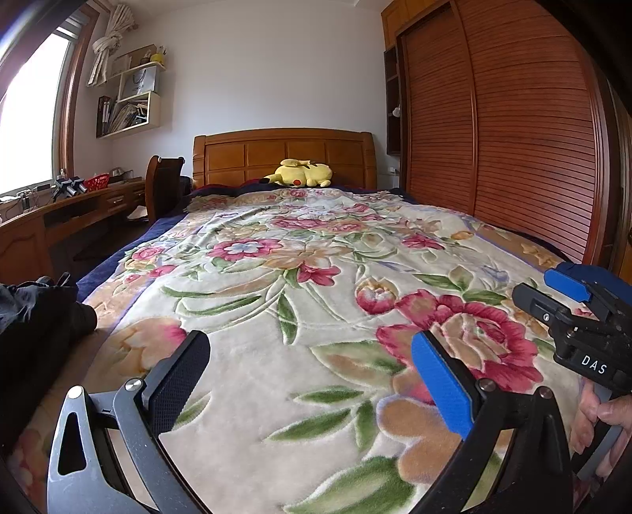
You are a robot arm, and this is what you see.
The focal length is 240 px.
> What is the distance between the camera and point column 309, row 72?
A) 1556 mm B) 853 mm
A) 1556 mm
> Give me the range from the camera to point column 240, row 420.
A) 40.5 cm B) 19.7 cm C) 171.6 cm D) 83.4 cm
B) 19.7 cm
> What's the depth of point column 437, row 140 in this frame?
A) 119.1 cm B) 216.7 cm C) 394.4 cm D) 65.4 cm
A) 119.1 cm
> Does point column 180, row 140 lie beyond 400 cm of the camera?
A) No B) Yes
A) No
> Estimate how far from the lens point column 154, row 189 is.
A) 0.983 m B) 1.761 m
A) 0.983 m
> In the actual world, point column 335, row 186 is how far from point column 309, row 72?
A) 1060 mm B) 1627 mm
A) 1060 mm
